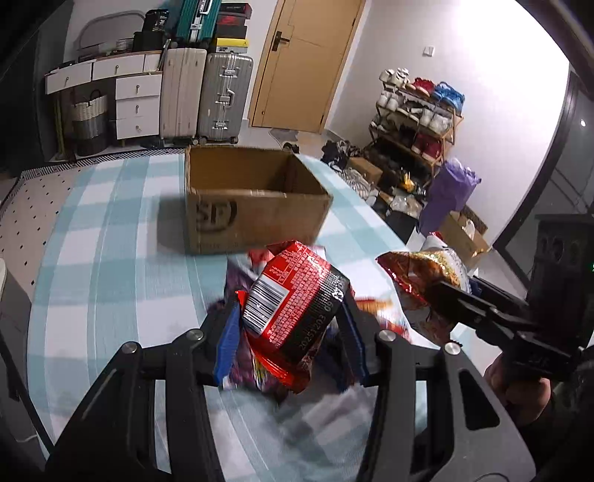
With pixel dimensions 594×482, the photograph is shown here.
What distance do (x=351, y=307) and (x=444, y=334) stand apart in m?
0.17

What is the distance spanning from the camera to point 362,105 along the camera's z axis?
8.272 feet

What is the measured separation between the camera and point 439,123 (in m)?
1.40

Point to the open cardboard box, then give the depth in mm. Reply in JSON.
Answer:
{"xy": [256, 200], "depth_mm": 332}

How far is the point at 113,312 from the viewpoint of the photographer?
241mm

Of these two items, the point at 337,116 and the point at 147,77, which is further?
the point at 337,116

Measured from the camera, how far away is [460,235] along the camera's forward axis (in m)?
1.30

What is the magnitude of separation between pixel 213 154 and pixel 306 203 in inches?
8.93

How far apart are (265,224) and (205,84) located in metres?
2.08

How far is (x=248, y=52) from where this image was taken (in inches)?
81.43

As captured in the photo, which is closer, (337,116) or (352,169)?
(352,169)

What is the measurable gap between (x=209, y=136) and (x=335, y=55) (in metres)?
2.07

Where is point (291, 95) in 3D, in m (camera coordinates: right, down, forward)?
(0.011, -1.859, 2.673)

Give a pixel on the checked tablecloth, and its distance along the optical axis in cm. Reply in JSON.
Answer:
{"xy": [111, 237], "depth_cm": 33.2}

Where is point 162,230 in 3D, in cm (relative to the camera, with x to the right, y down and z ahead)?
(-24.3, -0.6, 38.5)

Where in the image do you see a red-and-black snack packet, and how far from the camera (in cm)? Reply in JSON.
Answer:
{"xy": [297, 307], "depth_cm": 11.2}

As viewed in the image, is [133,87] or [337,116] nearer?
[133,87]

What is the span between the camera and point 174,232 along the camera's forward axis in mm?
391

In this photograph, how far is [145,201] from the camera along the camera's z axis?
0.43 m

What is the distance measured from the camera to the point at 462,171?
136.4 centimetres
